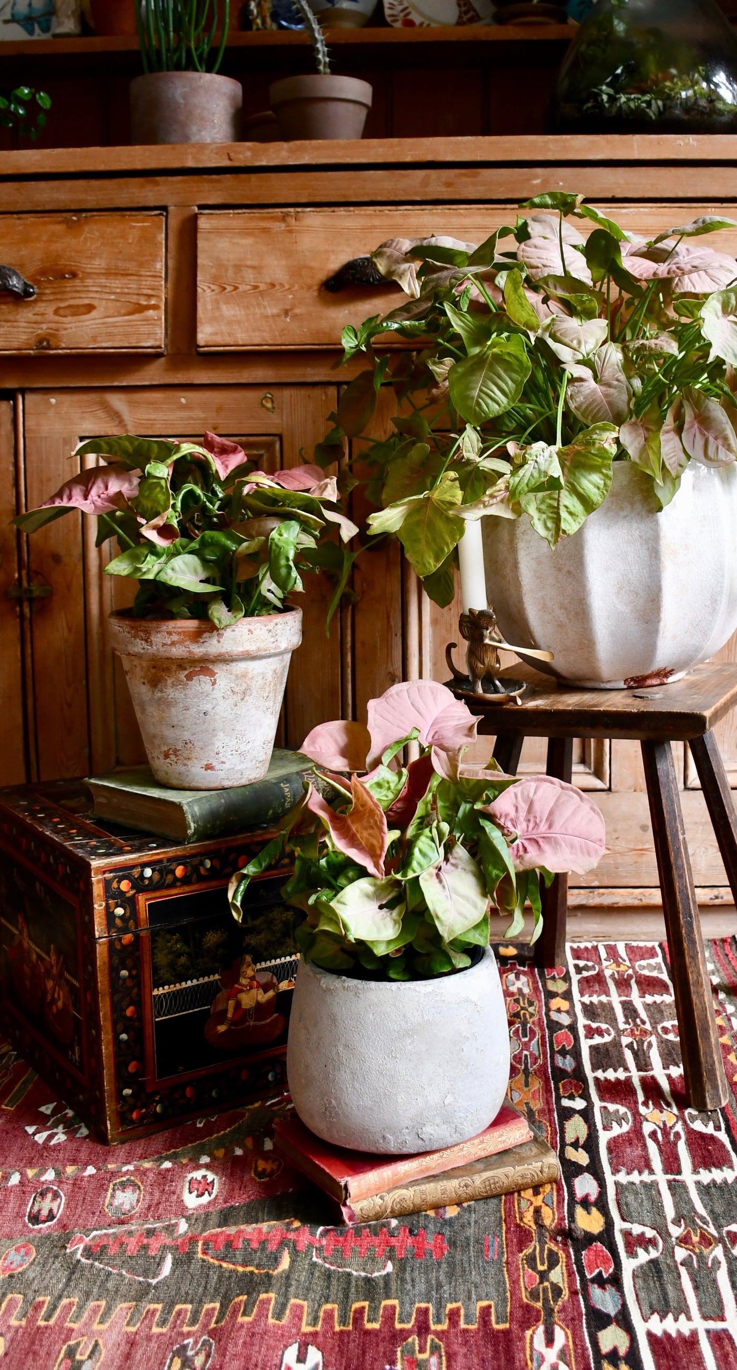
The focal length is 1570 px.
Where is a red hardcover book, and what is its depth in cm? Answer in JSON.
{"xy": [389, 1169], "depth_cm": 113.7}
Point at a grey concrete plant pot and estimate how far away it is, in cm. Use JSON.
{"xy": [399, 1058], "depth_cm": 112.0}
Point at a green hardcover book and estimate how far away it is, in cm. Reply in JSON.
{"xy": [200, 805], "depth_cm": 127.3}
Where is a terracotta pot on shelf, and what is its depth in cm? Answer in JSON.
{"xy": [207, 693], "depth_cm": 128.2}
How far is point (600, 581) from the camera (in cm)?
127.3
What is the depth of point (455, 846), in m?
1.164
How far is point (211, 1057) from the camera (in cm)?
129.6
